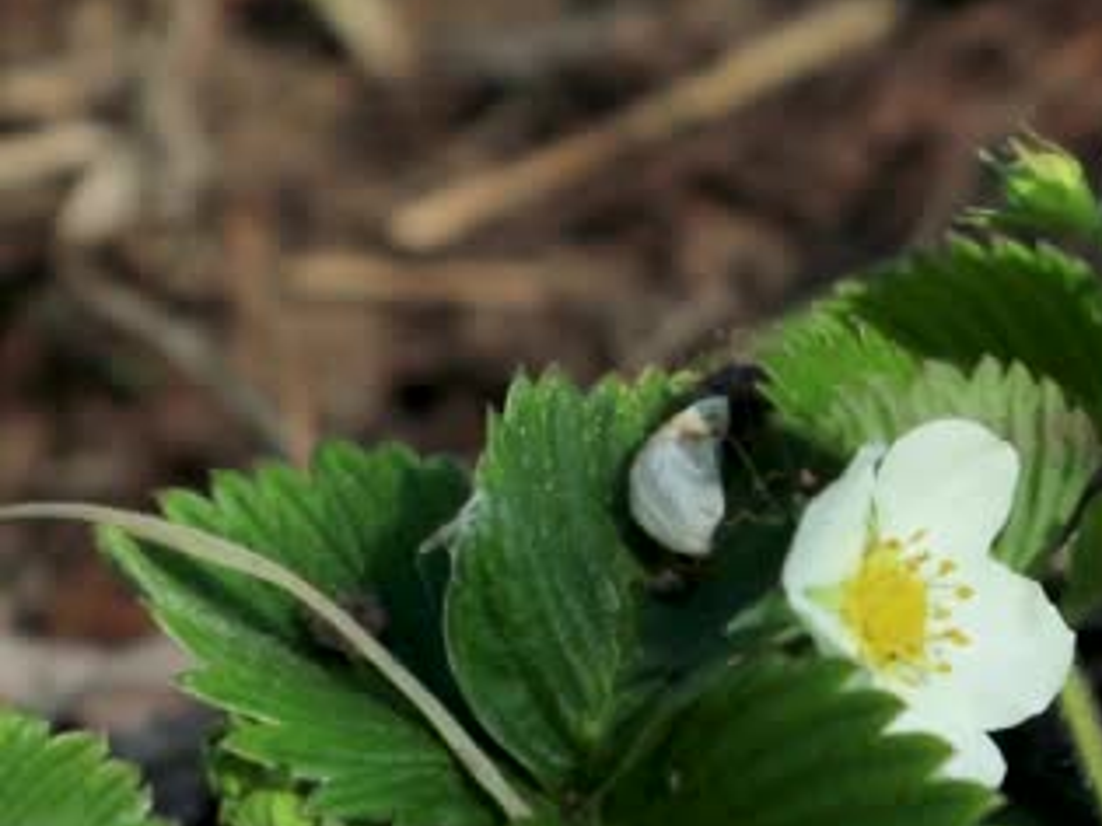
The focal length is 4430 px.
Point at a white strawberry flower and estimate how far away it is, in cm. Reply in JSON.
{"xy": [932, 589], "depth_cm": 23.9}
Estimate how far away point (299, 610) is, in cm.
24.9
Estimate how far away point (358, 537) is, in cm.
25.5
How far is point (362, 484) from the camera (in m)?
0.256
